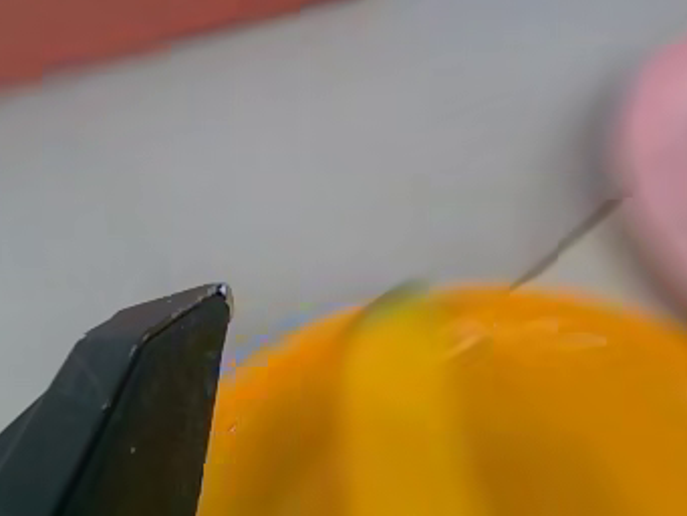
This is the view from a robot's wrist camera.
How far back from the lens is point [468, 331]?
23.1 cm.
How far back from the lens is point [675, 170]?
26.7 cm.
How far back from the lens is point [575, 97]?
31.8 cm.
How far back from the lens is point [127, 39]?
38.1 cm.
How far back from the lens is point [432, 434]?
19.6 cm.
